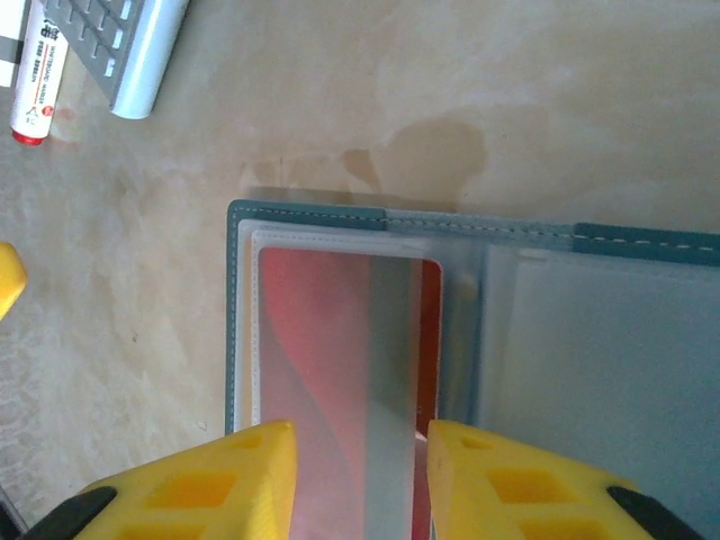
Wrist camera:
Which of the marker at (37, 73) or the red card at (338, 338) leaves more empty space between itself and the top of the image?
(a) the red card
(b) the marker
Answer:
(a)
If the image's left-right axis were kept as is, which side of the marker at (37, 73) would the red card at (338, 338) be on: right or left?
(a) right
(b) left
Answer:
(a)
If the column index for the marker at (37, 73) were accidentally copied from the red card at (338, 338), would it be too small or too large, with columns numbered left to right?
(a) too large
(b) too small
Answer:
(a)
